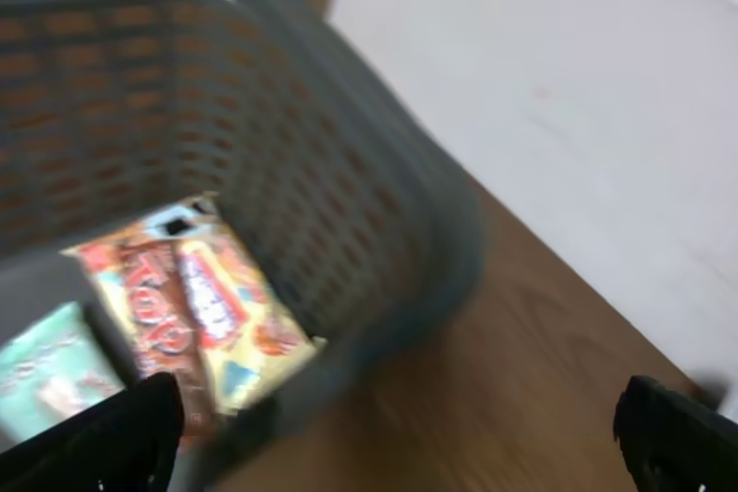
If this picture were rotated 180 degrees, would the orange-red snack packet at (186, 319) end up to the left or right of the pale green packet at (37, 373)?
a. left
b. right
a. left

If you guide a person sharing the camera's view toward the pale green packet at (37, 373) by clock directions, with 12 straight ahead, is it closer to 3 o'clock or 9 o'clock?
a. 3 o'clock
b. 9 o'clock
b. 9 o'clock

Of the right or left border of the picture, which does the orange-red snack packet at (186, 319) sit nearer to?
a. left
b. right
a. left

